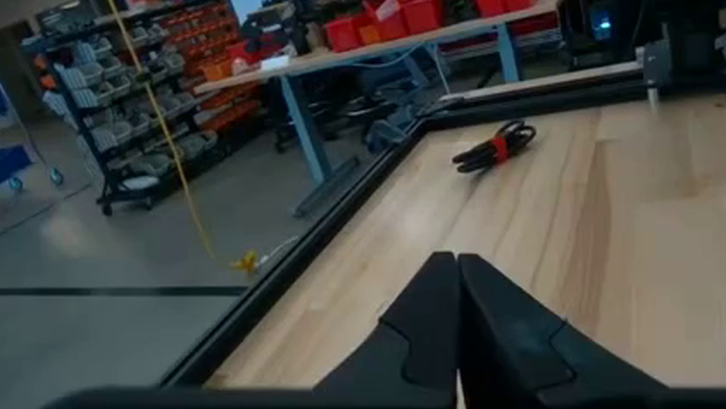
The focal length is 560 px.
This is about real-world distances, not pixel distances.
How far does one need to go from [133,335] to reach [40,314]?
34.12 inches

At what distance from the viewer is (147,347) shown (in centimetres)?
230.0

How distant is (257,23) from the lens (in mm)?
2975

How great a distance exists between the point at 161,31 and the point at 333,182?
2177 millimetres

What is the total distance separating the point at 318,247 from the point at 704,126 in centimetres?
41.3

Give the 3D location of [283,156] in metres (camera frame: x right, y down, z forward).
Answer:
(-0.581, -0.362, 4.227)

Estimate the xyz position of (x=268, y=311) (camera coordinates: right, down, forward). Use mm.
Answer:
(-80, 91, 491)

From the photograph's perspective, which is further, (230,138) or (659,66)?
(230,138)

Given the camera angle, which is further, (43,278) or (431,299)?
(43,278)

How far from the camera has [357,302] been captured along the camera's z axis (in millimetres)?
455

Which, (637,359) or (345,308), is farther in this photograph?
(345,308)

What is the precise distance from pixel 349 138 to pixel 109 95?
1672mm

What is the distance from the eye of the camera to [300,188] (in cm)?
345.7

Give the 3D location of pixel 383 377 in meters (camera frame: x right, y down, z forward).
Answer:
(0.002, 0.019, 0.062)

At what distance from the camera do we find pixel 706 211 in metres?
0.409

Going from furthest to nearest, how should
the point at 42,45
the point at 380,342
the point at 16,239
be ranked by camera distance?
the point at 16,239, the point at 42,45, the point at 380,342

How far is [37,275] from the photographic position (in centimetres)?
355.0

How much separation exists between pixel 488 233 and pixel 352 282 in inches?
4.99

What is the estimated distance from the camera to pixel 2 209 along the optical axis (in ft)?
17.577

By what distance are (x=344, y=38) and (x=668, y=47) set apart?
195.8 cm

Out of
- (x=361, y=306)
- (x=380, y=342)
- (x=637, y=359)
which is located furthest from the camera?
(x=361, y=306)

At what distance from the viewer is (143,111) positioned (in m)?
4.275

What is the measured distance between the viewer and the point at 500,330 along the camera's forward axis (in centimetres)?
7.3
